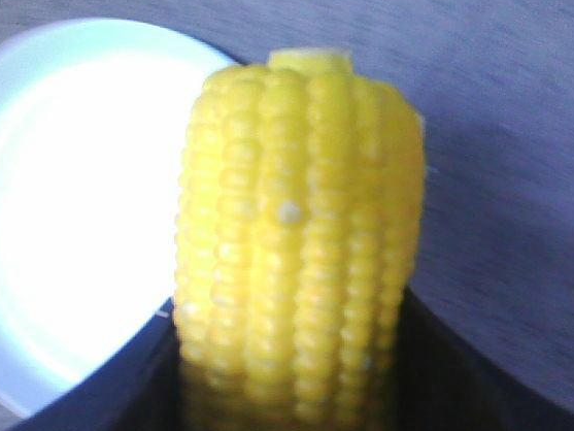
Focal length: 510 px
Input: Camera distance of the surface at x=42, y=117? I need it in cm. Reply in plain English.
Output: 23.9 centimetres from the camera.
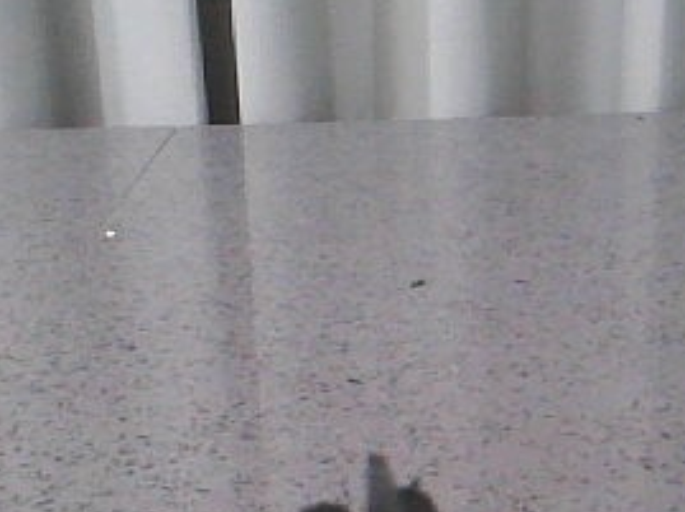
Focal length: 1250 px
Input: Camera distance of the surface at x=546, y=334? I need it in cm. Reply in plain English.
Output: 43.5 centimetres from the camera.
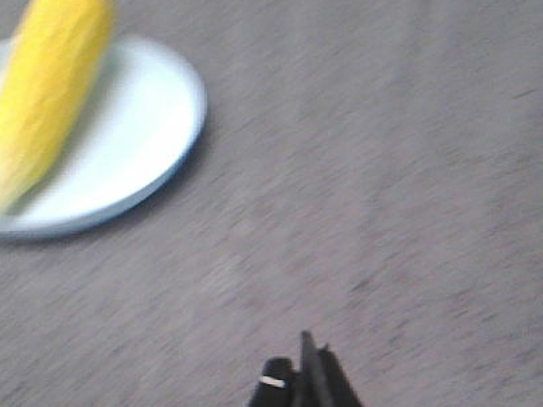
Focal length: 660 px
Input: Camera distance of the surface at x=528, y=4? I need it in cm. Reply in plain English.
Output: 58.1 centimetres from the camera.
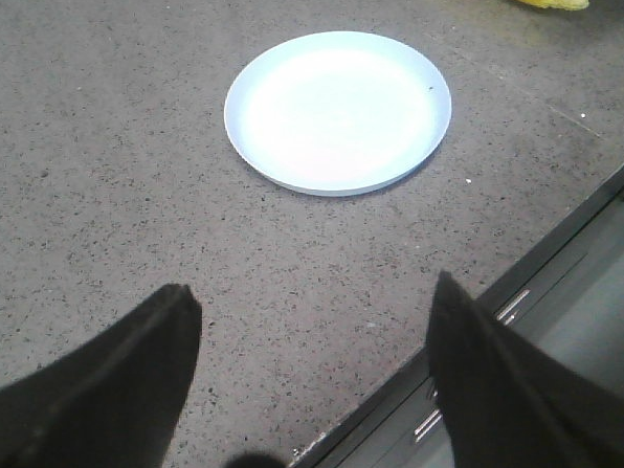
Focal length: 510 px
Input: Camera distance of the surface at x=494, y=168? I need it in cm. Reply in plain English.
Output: 38.9 centimetres from the camera.
